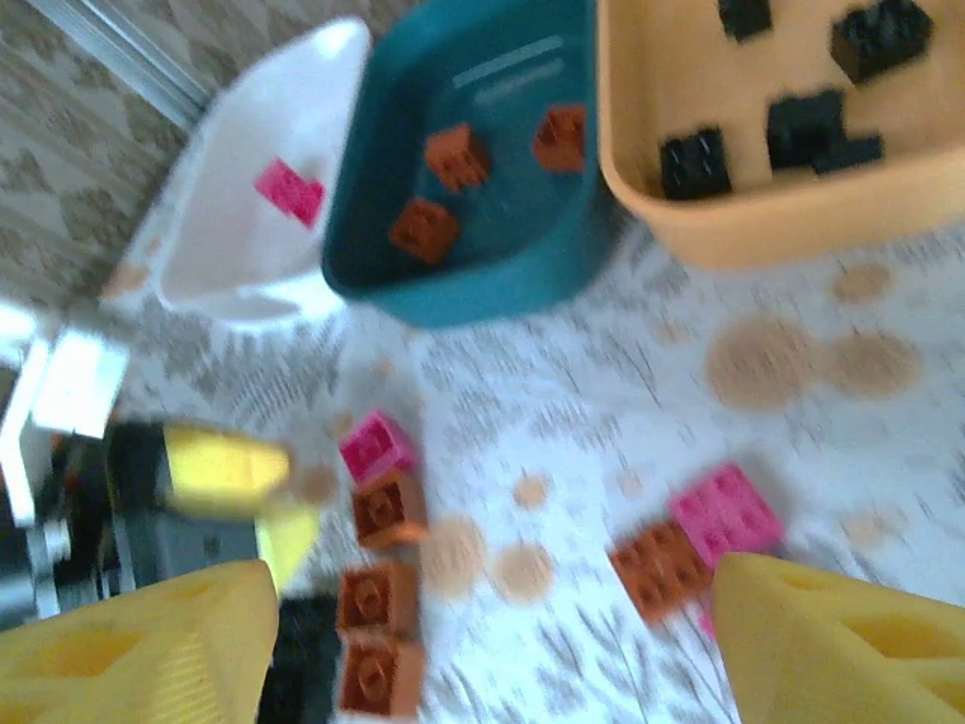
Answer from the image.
For someone being photographed and looking back at this camera, is the orange tray at (674, 76) on their right or left?
Left.
Would a gripper nudging the orange tray at (674, 76) straight to the image's closest side edge push it left or right?
Right.
To extend this photo's scene beyond the magenta pink plastic block at (721, 512), continuing away from the gripper, should I add canvas on the left or right edge?
Right.
